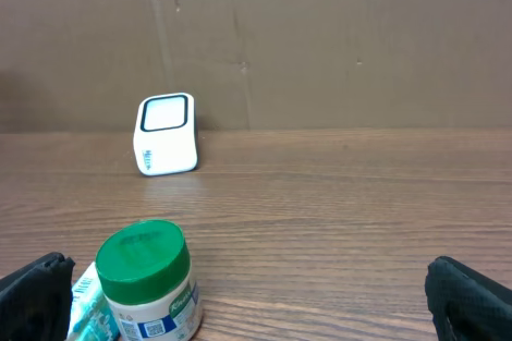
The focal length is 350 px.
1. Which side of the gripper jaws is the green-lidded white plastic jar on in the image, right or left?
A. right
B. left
B
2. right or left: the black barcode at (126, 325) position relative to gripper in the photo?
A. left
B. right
A
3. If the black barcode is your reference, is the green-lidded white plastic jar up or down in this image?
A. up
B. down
A
